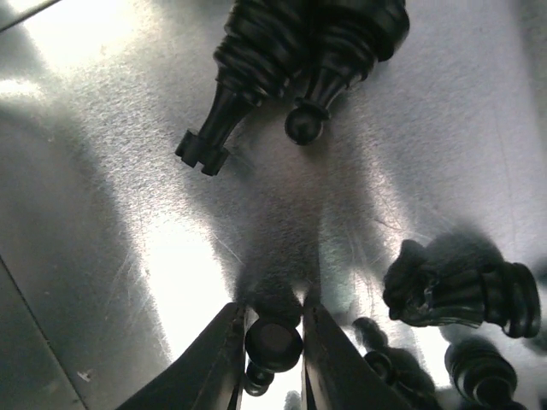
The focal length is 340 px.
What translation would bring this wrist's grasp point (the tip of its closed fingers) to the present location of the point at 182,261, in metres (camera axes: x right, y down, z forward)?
(-0.028, -0.015, 0.003)

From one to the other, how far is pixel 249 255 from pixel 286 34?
0.192 ft

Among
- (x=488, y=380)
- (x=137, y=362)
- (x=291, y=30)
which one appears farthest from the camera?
(x=137, y=362)

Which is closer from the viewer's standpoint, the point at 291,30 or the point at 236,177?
the point at 291,30

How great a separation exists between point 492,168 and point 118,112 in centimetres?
10.0

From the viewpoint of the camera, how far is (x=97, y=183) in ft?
0.317

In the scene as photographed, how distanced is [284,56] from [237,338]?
60mm

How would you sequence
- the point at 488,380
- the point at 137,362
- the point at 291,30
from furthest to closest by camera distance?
the point at 137,362
the point at 488,380
the point at 291,30

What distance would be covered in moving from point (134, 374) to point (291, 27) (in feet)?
0.373

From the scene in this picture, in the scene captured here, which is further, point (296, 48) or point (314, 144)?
point (314, 144)

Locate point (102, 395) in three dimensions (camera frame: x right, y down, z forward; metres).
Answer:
(-0.058, 0.066, 0.113)

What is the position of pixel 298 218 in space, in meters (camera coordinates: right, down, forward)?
(0.007, 0.004, 0.092)

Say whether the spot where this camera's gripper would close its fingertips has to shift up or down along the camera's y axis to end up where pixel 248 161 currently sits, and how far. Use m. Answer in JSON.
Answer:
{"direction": "up", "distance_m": 0.044}

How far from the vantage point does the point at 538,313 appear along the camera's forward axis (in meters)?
0.075

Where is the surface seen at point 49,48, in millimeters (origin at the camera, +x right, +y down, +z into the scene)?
(-60, -42, 88)

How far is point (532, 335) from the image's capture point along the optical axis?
7.6 cm

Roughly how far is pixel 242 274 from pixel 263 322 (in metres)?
0.015

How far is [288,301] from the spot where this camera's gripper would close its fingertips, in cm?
0.5

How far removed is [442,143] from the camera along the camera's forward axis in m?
0.084

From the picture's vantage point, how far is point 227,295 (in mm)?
100

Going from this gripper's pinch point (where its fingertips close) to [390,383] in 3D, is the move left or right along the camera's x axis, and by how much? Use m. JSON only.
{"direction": "right", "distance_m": 0.029}

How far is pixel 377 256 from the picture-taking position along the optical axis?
9.3 centimetres

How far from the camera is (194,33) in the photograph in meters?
0.084

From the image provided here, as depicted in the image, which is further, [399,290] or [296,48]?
[399,290]

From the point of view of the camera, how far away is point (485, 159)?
0.274 feet

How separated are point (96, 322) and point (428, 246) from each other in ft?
0.342

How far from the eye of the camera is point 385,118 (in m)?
0.084
